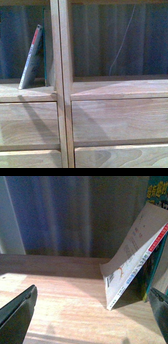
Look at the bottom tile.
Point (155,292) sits 9.6 centimeters from the camera.
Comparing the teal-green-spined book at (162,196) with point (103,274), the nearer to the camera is the teal-green-spined book at (162,196).
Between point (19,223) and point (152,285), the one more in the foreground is point (152,285).
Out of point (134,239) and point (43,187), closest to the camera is point (134,239).
